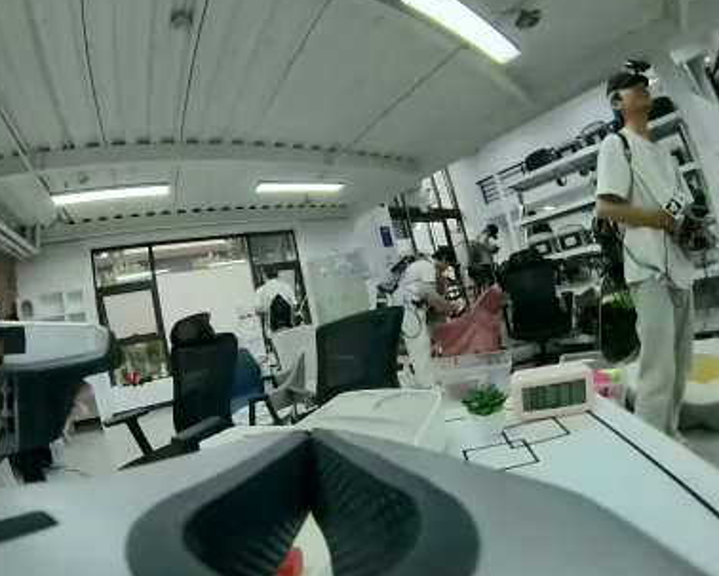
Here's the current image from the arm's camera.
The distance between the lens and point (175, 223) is 3.64 m.
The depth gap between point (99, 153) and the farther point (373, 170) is 1.96 m.
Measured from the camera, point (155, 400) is 3.22 m away.
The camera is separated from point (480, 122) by 3.26 m.
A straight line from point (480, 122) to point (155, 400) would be 5.69 m long.
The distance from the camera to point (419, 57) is 2.05 m.
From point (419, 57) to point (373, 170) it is 1.77 m.
